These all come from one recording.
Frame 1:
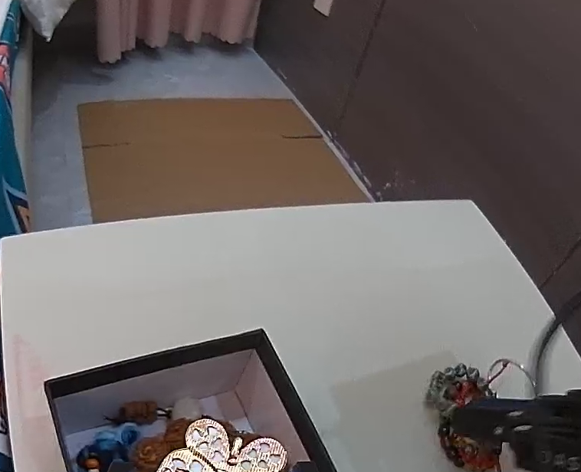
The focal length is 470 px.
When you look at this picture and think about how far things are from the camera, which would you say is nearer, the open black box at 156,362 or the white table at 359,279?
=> The open black box.
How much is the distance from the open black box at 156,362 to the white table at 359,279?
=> Roughly 0.190 m.
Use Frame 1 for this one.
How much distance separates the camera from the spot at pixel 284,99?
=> Roughly 1.541 m.
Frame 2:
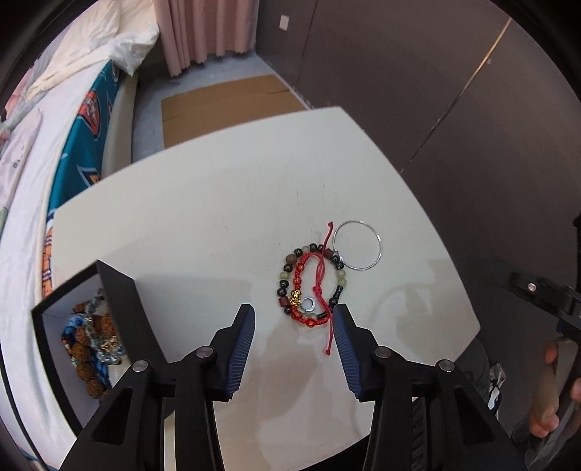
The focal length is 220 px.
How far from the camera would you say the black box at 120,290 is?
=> Roughly 0.130 m.
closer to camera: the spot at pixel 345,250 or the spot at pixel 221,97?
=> The spot at pixel 345,250.
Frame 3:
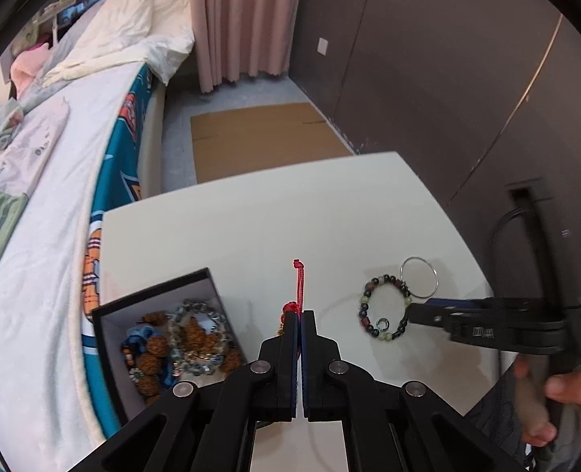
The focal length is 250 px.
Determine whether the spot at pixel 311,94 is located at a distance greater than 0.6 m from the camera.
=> Yes.
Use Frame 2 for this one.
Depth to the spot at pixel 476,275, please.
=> Roughly 0.473 m.
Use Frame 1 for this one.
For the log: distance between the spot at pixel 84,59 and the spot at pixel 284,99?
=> Roughly 0.700 m.
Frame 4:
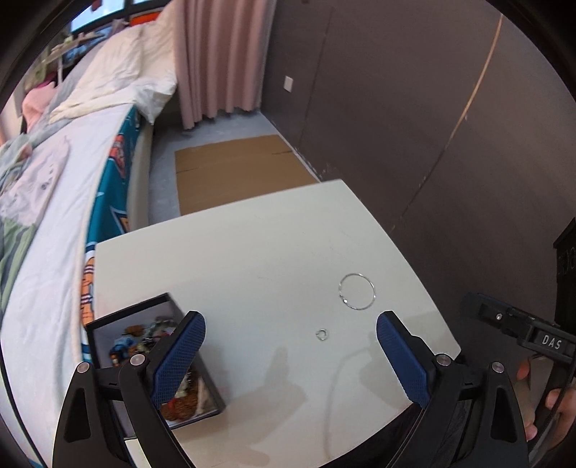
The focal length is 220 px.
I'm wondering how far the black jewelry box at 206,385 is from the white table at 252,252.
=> Roughly 0.176 m.
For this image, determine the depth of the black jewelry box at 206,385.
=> Roughly 0.144 m.
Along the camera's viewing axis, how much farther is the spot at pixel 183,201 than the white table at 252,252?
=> Roughly 0.622 m.
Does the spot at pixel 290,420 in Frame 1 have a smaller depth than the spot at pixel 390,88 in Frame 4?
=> Yes.
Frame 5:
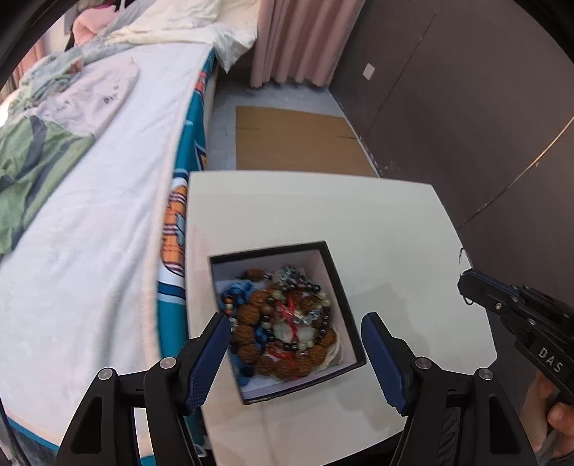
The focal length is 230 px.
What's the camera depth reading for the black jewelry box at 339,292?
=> Roughly 0.190 m.
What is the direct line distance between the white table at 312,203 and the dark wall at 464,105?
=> Roughly 0.787 m.
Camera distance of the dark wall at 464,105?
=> Roughly 0.568 m.
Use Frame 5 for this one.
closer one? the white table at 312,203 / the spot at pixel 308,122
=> The white table at 312,203.
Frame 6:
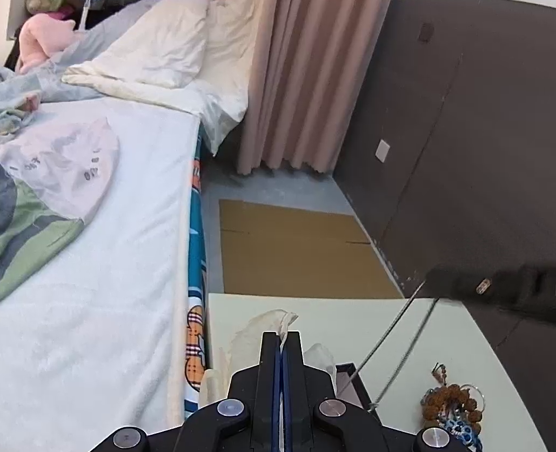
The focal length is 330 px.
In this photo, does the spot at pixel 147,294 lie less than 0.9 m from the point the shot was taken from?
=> Yes.
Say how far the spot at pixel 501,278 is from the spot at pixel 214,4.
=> Roughly 2.002 m.
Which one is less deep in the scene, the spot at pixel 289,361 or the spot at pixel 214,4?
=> The spot at pixel 289,361.
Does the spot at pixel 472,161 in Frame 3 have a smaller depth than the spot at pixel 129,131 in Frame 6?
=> Yes.
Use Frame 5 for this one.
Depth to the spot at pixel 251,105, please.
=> Roughly 1.222 m.
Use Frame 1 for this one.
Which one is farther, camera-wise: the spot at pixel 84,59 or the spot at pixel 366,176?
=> The spot at pixel 84,59.
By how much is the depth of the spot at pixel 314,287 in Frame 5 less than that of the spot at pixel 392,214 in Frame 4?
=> 0.539 m.
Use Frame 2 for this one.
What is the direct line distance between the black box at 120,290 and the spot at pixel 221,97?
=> Roughly 1.149 m.
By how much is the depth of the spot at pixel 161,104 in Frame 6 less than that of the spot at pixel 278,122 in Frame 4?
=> 0.294 m.
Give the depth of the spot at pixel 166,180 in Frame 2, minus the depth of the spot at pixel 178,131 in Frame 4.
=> -1.044 m.
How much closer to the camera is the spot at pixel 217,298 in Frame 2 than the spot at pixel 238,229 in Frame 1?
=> 0.178 m.
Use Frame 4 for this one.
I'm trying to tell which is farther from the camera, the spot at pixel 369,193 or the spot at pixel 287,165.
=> The spot at pixel 287,165.
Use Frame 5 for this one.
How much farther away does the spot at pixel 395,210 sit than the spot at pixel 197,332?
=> Roughly 0.148 m.
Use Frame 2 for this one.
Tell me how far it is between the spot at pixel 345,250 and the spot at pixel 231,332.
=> Roughly 0.139 m.
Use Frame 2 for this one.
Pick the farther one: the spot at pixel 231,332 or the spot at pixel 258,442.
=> The spot at pixel 258,442.
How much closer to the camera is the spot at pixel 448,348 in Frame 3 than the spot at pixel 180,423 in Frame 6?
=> 0.057 m.
